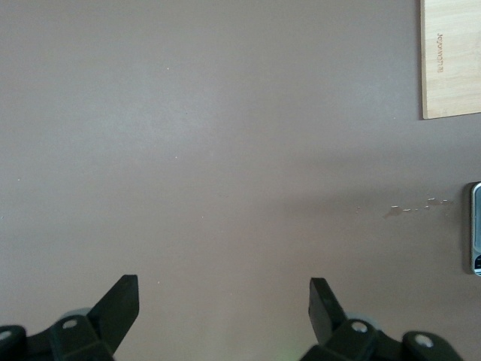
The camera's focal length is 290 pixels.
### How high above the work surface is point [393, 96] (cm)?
Relative to the work surface, the height of point [393, 96] is 0.0 cm.

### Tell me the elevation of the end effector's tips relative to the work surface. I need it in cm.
The fingertips are 45.3 cm off the work surface.

